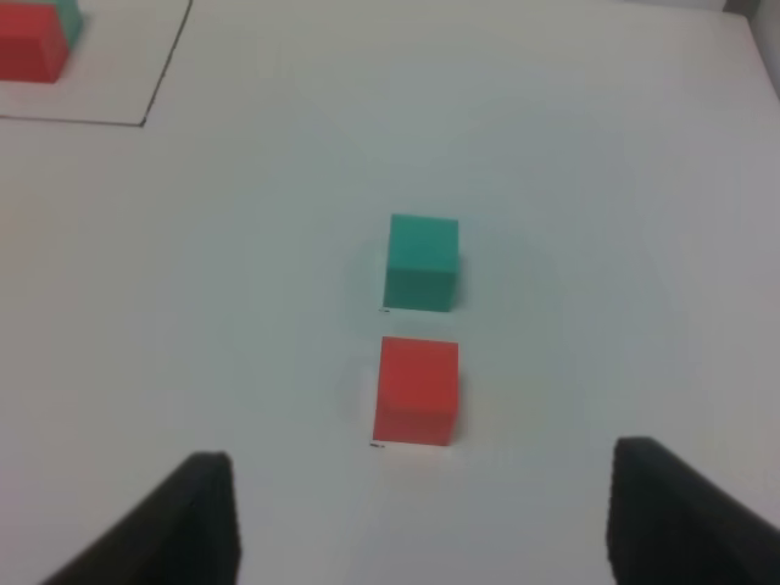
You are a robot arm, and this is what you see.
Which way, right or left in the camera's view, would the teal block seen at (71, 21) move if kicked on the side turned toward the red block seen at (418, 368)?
left
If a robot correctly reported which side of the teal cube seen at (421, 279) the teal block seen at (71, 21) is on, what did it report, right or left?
left
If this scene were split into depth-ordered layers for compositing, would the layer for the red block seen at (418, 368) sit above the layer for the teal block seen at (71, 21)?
yes
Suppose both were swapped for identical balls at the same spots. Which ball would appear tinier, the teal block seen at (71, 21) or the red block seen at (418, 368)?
the teal block
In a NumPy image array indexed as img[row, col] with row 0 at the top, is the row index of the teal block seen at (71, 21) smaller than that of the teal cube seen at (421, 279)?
yes
